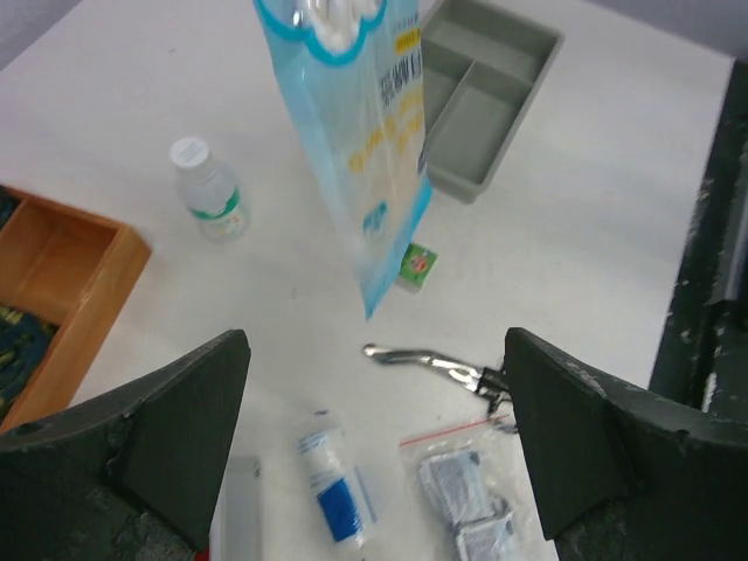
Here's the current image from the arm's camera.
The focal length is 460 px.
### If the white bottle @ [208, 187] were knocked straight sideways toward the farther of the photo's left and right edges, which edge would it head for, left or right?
right

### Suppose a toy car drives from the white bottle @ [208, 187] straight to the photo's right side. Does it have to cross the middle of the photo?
yes

